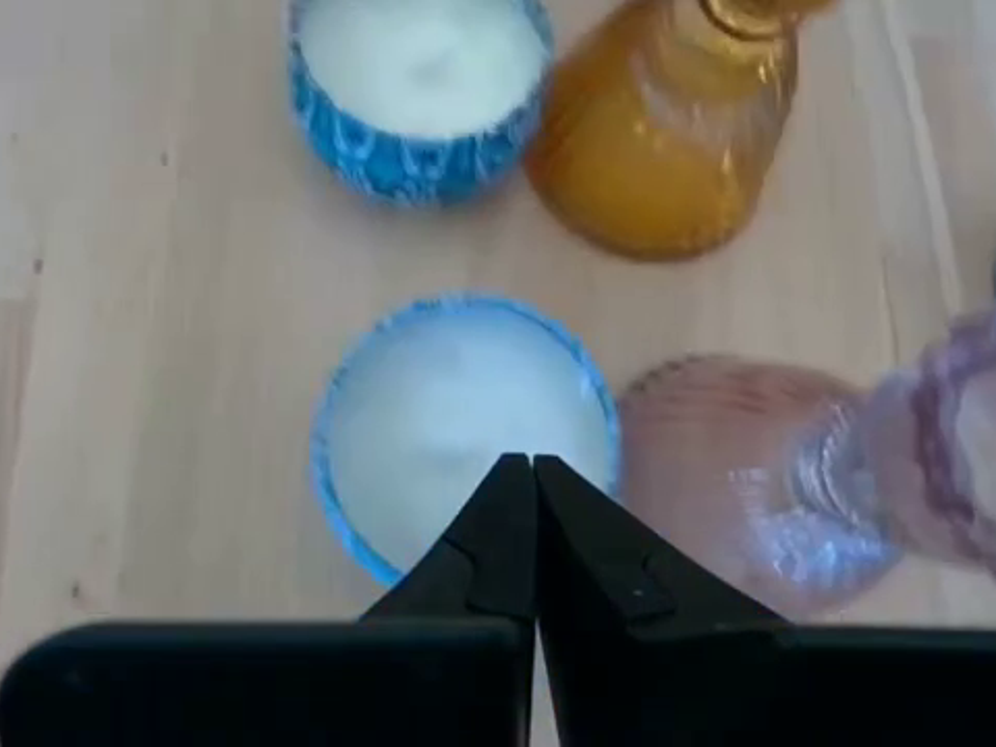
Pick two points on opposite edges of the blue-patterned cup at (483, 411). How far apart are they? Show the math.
Real size ≈ 5.7 cm
Edge pixels: (311, 481), (594, 367)
Size in the image = √((594 - 311)² + (481 - 367)²) = 305 px
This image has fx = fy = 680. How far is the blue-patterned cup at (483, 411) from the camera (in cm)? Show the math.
Distance from the camera = focal length × real size / size in the image = 680 × 5.7 / 305 = 12.7 cm
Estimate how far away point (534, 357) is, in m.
0.13
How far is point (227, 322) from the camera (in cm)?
16.3
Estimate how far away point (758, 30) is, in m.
0.13
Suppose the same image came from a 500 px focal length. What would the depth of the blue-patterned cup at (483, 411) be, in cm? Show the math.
Distance from the camera = focal length × real size / size in the image = 500 × 5.7 / 305 = 9.3 cm
